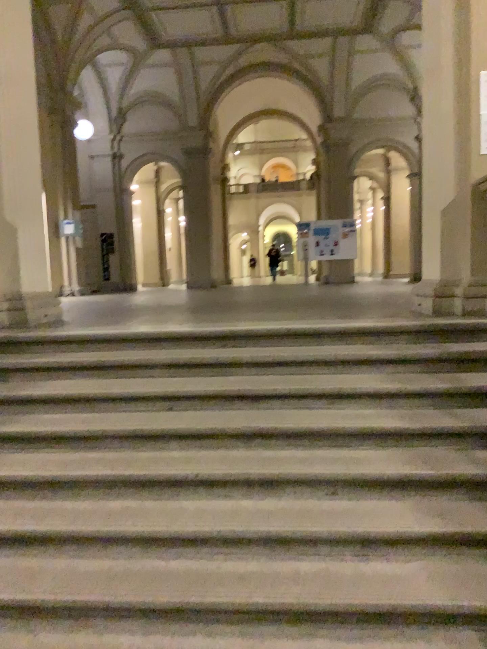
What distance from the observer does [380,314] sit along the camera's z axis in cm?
405

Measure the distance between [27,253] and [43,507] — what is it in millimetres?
2846

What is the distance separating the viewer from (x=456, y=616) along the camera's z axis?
215 cm

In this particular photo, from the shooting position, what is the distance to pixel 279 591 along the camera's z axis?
7.15 feet

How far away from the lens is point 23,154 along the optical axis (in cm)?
469

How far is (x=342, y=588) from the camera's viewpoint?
2158mm

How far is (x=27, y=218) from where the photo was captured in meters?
4.73

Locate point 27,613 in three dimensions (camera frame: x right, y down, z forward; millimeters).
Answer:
(-1004, 1387, 2521)

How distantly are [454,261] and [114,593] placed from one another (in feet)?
11.3

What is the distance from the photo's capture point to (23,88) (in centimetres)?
473

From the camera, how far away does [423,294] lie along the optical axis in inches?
169

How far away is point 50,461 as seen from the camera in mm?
2830

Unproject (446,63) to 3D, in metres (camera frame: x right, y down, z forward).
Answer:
(1.59, -1.98, 4.20)

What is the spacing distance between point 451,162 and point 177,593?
3648mm

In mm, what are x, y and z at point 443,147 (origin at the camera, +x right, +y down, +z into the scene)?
(1597, -1351, 4270)
